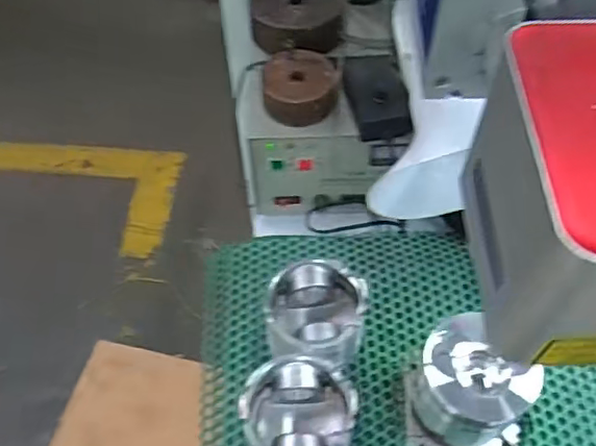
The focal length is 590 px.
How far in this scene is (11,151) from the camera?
5.992 ft

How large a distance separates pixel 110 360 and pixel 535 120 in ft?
4.191

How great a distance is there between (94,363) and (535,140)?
1315 mm

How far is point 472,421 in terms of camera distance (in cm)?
49.2

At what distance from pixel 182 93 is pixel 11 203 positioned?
802 mm

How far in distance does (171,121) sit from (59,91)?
40.5cm

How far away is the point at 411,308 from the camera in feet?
2.020

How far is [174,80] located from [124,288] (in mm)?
1014

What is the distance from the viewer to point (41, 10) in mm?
2123

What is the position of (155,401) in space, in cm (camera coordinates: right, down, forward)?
(-31.8, 39.9, 132.5)

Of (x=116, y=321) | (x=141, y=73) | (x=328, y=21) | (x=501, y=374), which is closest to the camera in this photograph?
(x=501, y=374)

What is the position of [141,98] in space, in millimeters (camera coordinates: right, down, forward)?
(-597, -474, 2261)

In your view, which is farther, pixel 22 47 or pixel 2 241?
pixel 22 47

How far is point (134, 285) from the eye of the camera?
1.548 m

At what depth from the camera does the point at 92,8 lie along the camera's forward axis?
220.7 cm

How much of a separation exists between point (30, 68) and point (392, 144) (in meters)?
1.912

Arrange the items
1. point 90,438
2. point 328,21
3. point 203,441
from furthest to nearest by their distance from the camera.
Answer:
point 90,438 > point 328,21 > point 203,441

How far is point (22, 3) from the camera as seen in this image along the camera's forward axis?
2094 mm

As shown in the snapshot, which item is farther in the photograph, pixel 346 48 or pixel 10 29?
pixel 10 29

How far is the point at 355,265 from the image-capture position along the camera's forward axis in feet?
2.129

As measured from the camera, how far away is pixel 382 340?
598 mm

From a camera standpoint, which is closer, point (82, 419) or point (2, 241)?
point (82, 419)

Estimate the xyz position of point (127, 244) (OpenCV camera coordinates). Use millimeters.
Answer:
(-464, 58, 1615)
